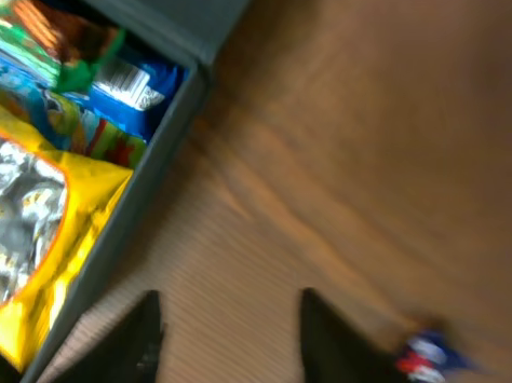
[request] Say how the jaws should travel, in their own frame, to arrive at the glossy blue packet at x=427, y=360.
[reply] 132 mm right, 128 mm down and 90 mm forward
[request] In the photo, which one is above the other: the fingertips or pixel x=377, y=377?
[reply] the fingertips
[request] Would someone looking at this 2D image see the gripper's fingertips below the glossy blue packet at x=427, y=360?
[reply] no
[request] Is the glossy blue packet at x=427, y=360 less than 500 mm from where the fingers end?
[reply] yes
